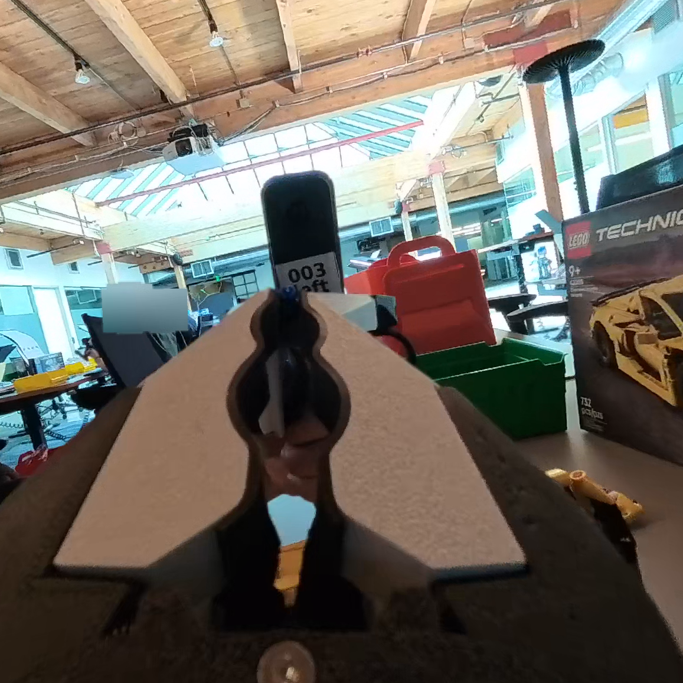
[request] The spot at pixel (427, 422) — depth?
[reply] 8.9 cm.
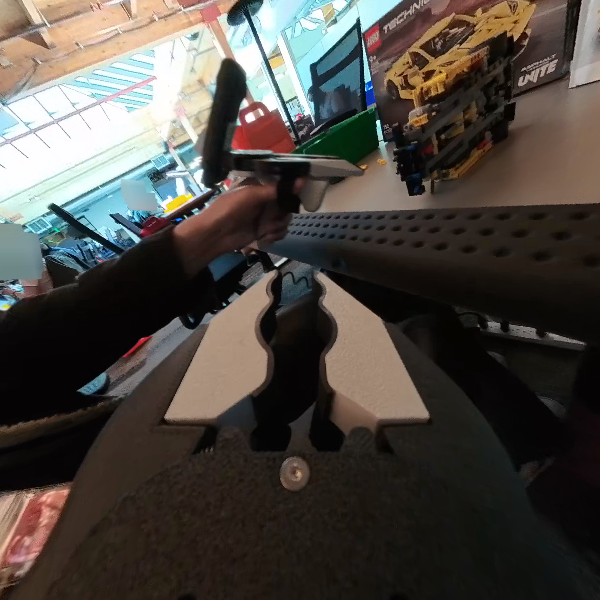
[request] The spot at pixel (503, 225) — depth?
[reply] 19.6 cm.
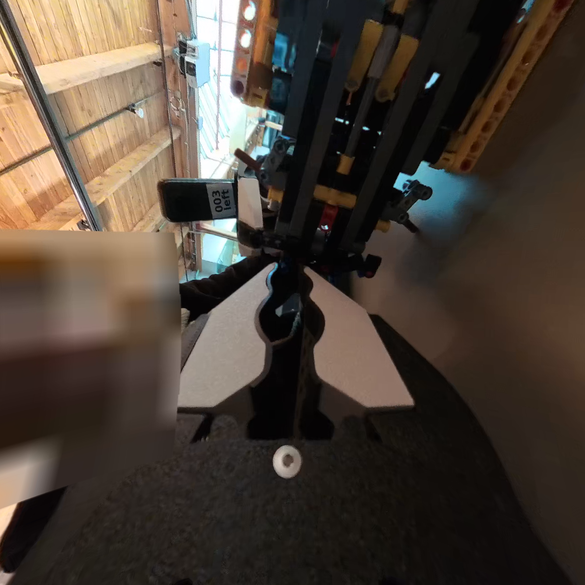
[request] The spot at pixel (289, 96) — depth?
[reply] 10.8 cm.
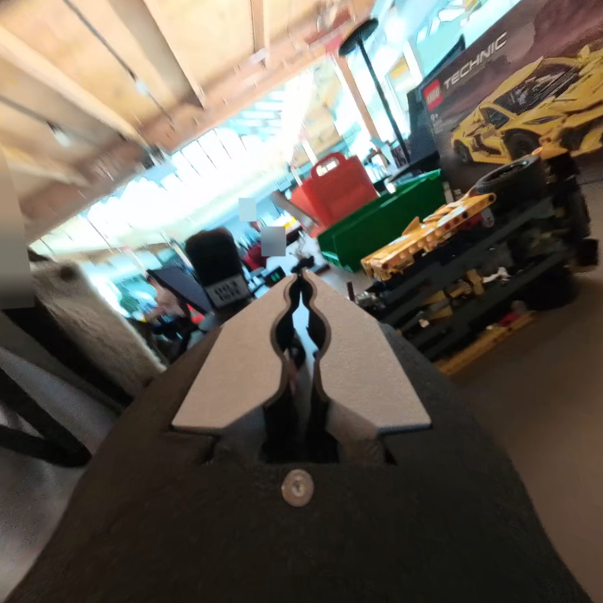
[request] The spot at pixel (44, 188) — depth?
[reply] 452.2 cm.
